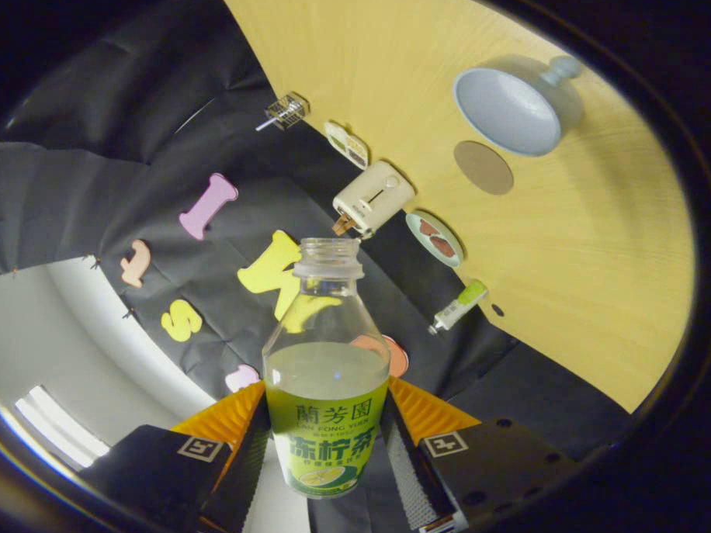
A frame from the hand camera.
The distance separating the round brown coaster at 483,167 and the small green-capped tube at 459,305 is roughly 455 millimetres.
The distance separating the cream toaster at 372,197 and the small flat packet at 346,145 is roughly 271 millimetres.
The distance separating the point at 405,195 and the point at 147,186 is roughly 1161 millimetres.
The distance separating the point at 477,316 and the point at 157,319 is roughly 1527 millimetres.
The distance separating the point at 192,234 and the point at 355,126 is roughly 814 millimetres.
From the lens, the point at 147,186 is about 822 millimetres away.
